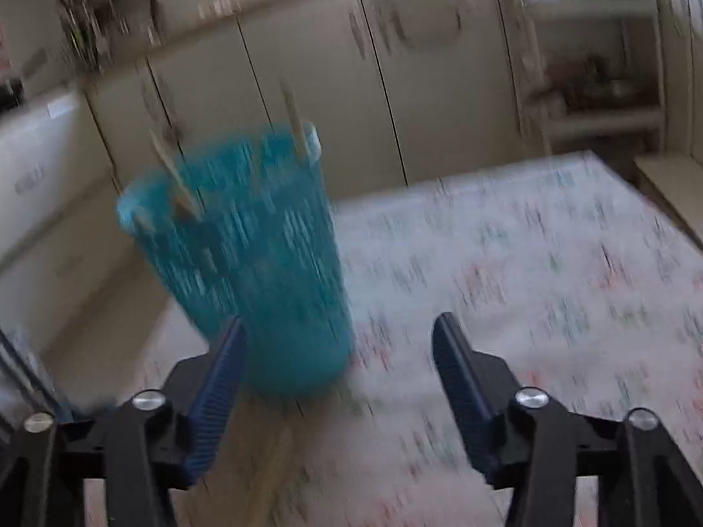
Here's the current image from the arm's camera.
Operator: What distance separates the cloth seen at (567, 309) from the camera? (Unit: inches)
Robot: 9.9in
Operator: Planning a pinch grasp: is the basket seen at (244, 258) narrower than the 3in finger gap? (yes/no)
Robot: no
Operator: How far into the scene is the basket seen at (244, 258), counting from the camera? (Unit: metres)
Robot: 0.195m
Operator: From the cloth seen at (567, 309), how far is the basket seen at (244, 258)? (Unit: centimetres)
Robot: 22.5cm
